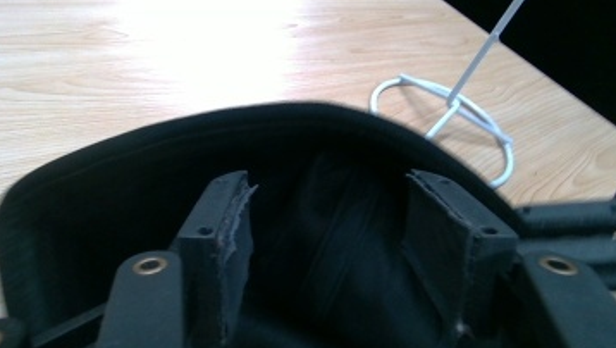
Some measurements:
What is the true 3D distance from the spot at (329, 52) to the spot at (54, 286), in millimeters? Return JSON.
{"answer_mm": 327}

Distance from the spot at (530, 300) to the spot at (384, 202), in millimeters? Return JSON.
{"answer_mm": 67}

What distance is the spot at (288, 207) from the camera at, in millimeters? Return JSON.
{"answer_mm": 138}

